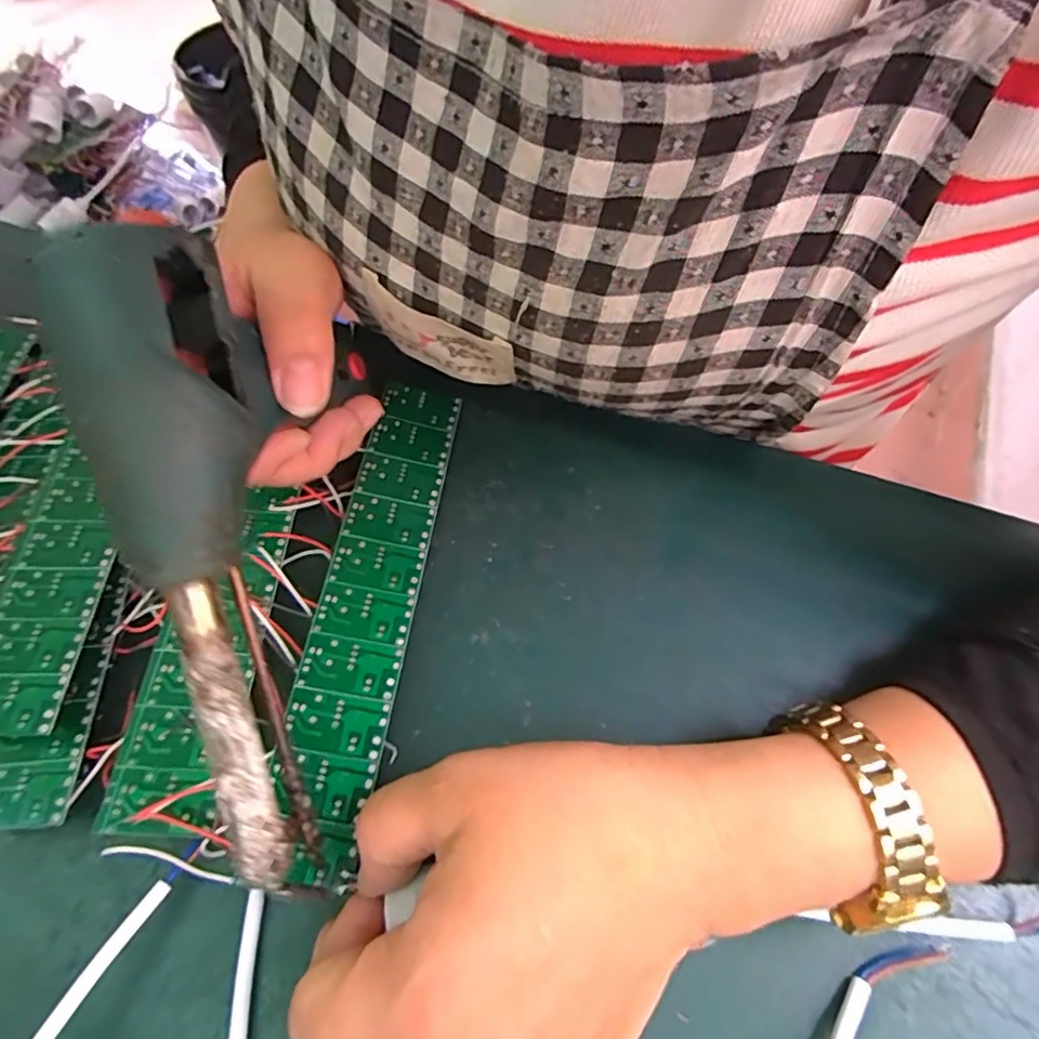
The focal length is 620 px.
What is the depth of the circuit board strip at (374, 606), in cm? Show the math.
Endpoints: (412, 386), (304, 877)
Physical span ≈ 19.5 cm
Apparent span = √((412 − 304)² + (877 − 386)²) = 503 px
Distance from the camera = focal length × physical span ÷ apparent span = 620 × 19.5 ÷ 503 = 24.0 cm
